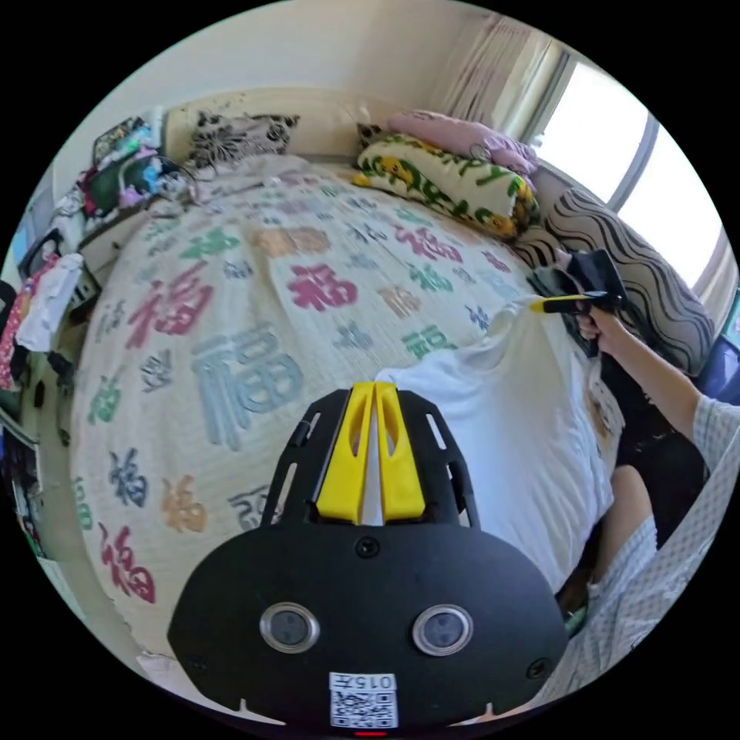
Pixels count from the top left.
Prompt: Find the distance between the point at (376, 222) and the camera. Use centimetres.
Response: 55.5

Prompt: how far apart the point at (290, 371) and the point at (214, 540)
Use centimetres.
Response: 23.0

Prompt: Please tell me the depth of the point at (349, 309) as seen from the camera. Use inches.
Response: 13.9

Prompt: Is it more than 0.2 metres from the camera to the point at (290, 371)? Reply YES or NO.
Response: YES

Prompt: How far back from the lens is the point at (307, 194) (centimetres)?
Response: 61.1

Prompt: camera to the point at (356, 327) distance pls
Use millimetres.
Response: 337

